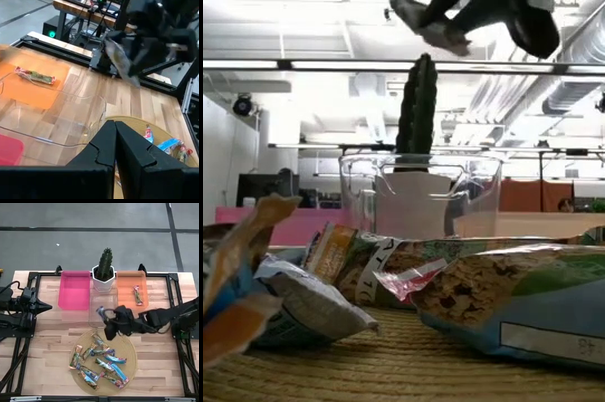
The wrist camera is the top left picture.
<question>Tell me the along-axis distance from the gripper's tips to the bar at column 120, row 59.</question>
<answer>Approx. 0.259 metres.</answer>
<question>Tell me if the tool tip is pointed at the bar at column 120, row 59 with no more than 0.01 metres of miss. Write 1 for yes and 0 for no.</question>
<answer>0</answer>
